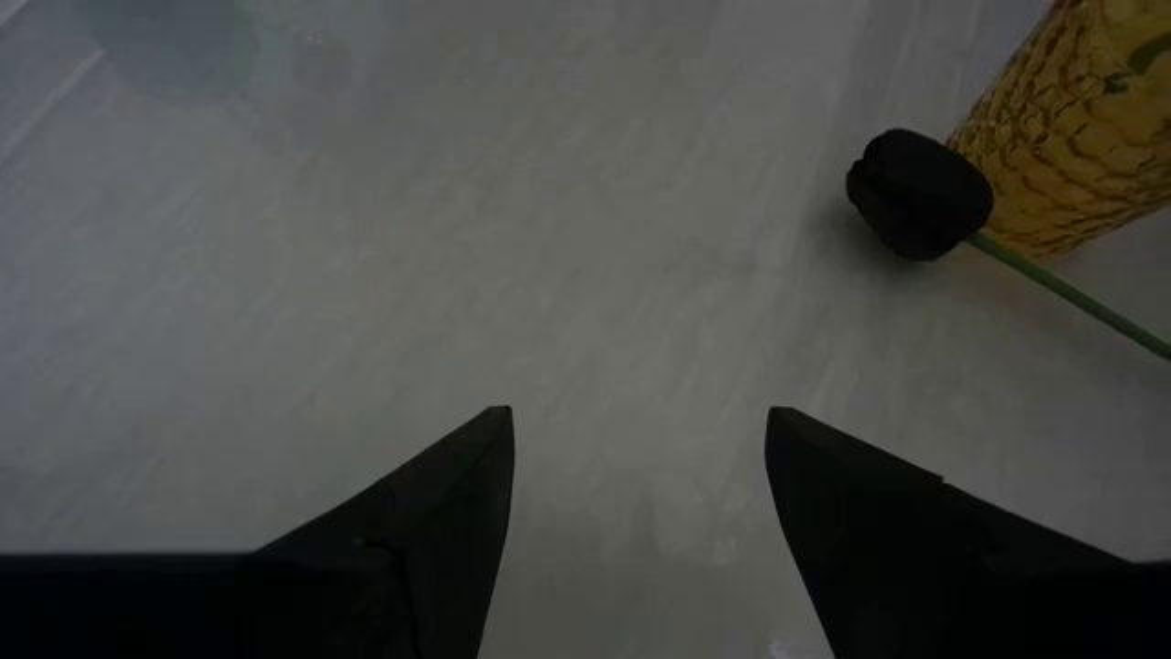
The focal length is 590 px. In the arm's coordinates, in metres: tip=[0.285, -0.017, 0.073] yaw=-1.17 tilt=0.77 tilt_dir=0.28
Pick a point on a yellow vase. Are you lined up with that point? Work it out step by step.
Yellow vase: at (1063, 136)
Where the gripper would land, going straight down: (595, 501)
Gap right in the picture ≈ 0.129 m
Gap up in the picture ≈ 0.093 m
Picture right, in the arm's axes = (cos(yaw), sin(yaw)) = (cos(-1.17), sin(-1.17)) = (0.390, -0.921)
Picture up, in the arm's axes = (-sin(yaw), cos(yaw)) = (0.921, 0.390)
Move = gap right * picture right + gap up * picture up = 0.129 * (0.390, -0.921) + 0.093 * (0.921, 0.390) = (0.136, -0.083) m
Target = tip + move = (0.285, -0.017) + (0.136, -0.083) = (0.421, -0.100) m
Length of the move = sqrt(0.136^2 + (-0.083)^2) = 0.159 m
Lined up (within 0.02 m)? 0.159 >= 0.02, so no
